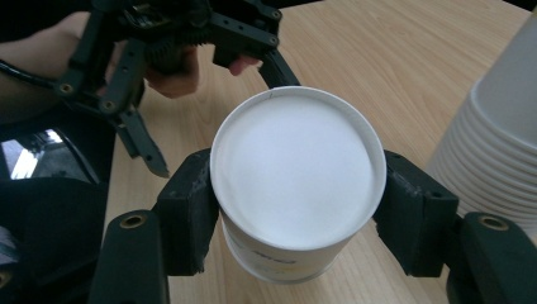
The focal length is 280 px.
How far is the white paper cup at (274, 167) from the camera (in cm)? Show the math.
Real size: about 5.1 cm
Edges: (223, 124), (352, 233)
Apparent size = sqrt((352 - 223)^2 + (233 - 124)^2) = 169 px
Distance from the camera = focal length * real size / apparent size = 280 * 5.1 / 169 = 8.4 cm
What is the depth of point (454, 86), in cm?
30.7
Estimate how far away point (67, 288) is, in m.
0.223
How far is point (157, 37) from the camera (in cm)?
16.7
